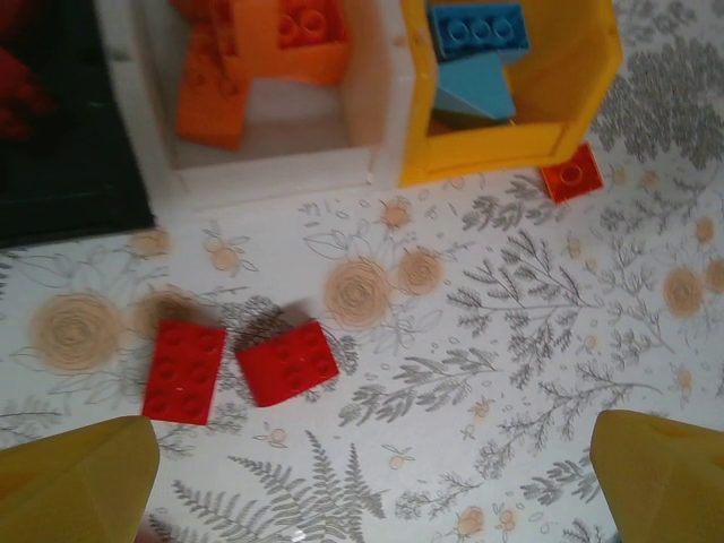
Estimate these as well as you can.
To place the orange-yellow bin at [487, 152] at the horizontal centre of the image, should we move it left or right?
=> Left.
With fingertips that can travel 500mm in a straight line, would the gripper manage to reach the black bin at [57, 170]? Write 1 for yes and 0 for no.
=> 1
Horizontally in the photo, is the path from the white bin at [272, 181] to the black bin at [57, 170] to the right or to the left?
=> Left.
up or down in the image to move the gripper toward the white bin at [272, 181]?
=> Up.
